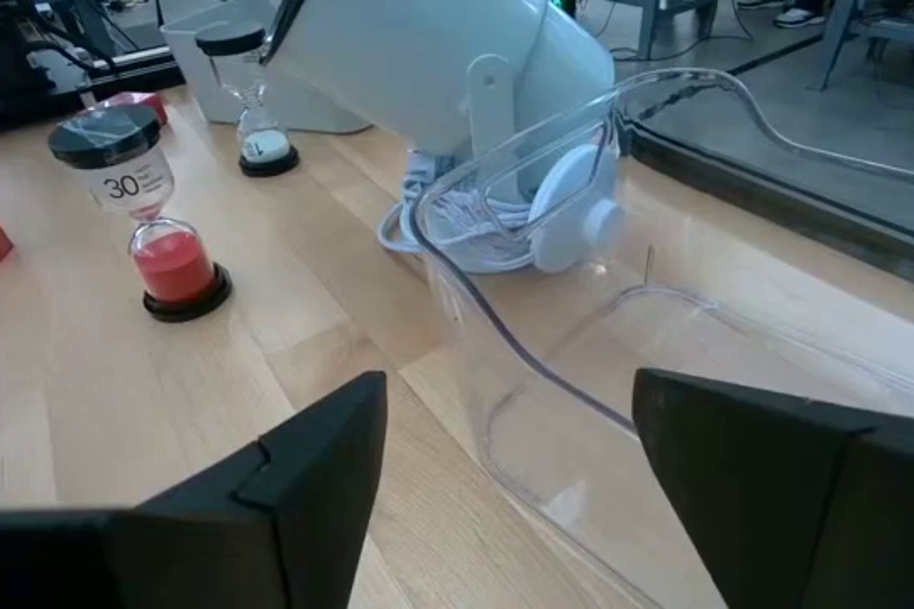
In the camera's view, would moving the gripper a little to the right bring it sideways nearer to the red-sand hourglass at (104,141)?
Answer: No.
The red-sand hourglass should sit in the middle of the final image. Trimming is not allowed, only adding canvas: which side, left or right?
Answer: Left.
